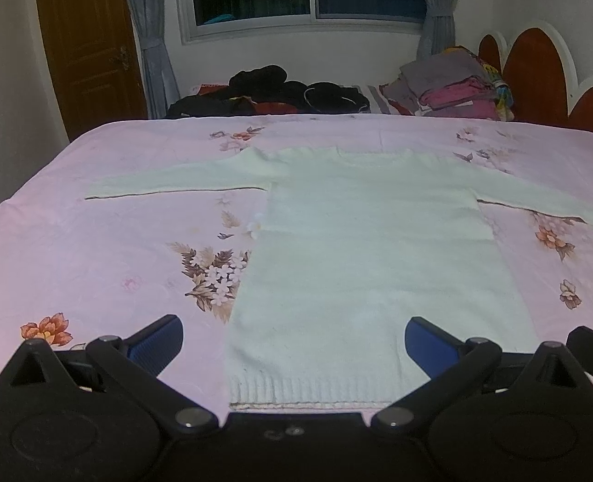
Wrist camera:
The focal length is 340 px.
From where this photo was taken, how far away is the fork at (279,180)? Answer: The camera can't see the fork from here.
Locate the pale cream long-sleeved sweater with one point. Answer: (373,257)
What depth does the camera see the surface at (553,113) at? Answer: Roughly 118.1 centimeters from the viewpoint.
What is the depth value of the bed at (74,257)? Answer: 46.1 centimeters, roughly.
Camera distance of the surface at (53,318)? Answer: 36.2 centimeters.
